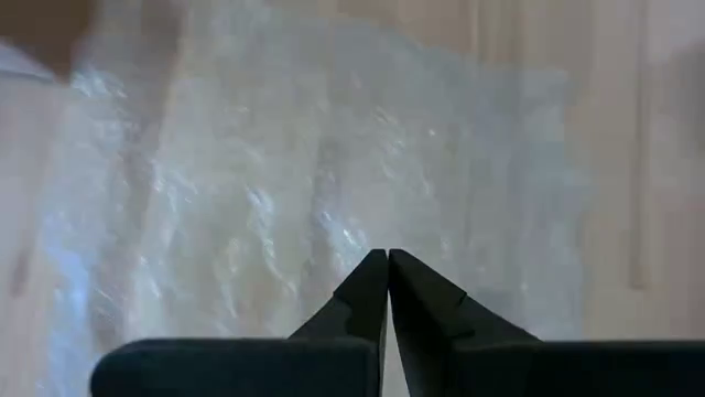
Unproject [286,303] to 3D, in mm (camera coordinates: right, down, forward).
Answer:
(-41, 61, 213)

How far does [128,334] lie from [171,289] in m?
0.033

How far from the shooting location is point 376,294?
0.241 feet

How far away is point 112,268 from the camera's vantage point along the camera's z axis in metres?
0.203

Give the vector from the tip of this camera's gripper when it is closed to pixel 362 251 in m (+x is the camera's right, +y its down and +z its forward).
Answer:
(-0.006, 0.012, 0.114)

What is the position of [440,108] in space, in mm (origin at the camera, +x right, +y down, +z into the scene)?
(57, -63, 242)

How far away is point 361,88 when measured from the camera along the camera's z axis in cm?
23.6

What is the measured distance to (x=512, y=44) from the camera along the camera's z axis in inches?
10.04

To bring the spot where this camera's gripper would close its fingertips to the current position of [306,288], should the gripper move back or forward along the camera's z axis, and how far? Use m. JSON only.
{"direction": "forward", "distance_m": 0.106}

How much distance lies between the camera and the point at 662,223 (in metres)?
0.252

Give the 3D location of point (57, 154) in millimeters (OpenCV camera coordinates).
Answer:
(-174, -28, 206)

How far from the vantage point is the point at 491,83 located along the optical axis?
249 millimetres

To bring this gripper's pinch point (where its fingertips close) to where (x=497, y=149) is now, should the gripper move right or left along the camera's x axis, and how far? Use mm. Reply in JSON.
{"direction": "right", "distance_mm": 87}

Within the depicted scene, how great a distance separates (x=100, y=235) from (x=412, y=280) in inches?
7.95

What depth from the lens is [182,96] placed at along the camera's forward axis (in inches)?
8.66

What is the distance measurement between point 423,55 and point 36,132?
0.244 m

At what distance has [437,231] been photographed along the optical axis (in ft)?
0.759

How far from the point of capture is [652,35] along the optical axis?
10.65 inches

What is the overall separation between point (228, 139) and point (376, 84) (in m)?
0.102

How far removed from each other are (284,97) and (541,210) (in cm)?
18.8

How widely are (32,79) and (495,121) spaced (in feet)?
0.949

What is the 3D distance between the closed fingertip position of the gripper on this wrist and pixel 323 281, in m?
0.116
